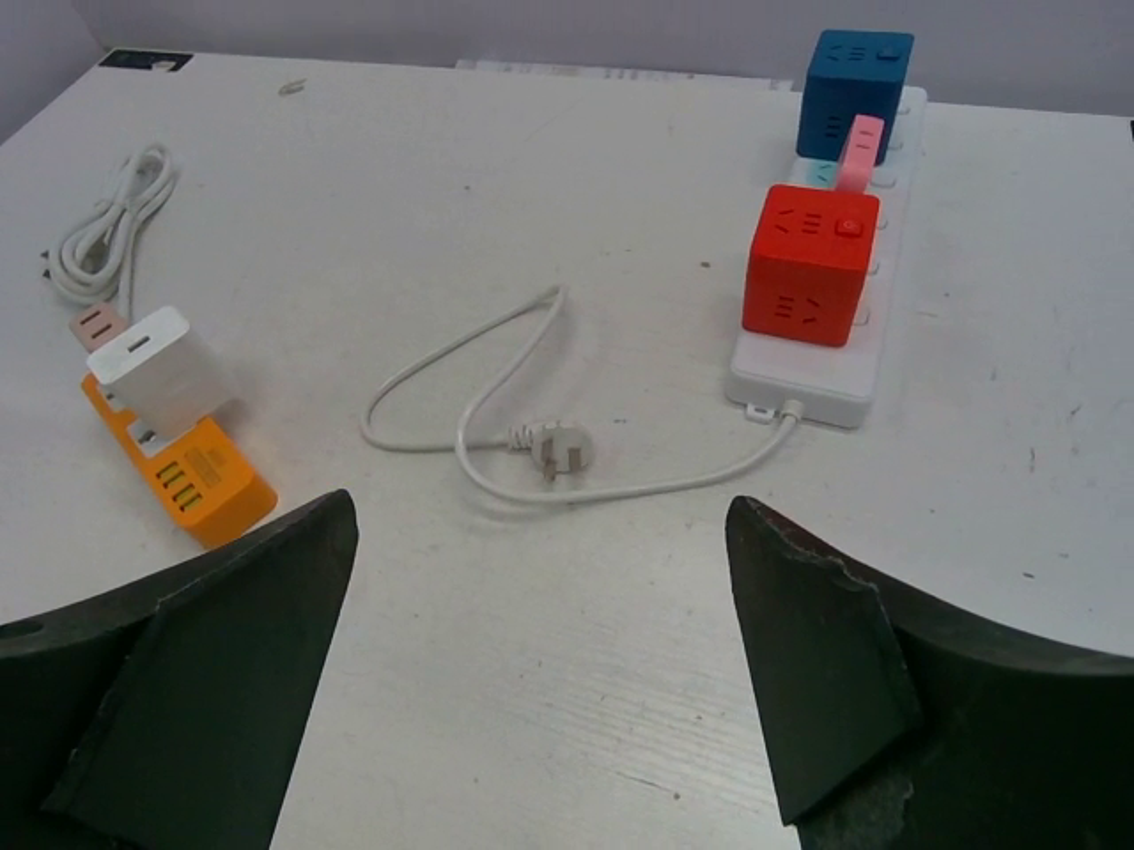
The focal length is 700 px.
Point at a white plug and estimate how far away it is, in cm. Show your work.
Pixel: (560, 443)
Edge pixels: (532, 458), (588, 436)
Apparent size = √((588 - 532)² + (458 - 436)²) = 60 px
Actual size ≈ 3.4 cm
Depth = focal length · actual size / apparent size = 700 · 3.4 / 60 = 39.7 cm
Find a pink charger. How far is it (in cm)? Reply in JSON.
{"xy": [860, 151], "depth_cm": 39.1}
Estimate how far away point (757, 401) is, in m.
0.40
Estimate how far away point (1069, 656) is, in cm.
6.9
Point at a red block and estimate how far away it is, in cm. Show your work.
Pixel: (808, 261)
Edge pixels: (795, 339), (822, 190)
Apparent size = √((822 - 795)² + (339 - 190)²) = 151 px
Actual size ≈ 8.1 cm
Depth = focal length · actual size / apparent size = 700 · 8.1 / 151 = 37.5 cm
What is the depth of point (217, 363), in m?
0.40
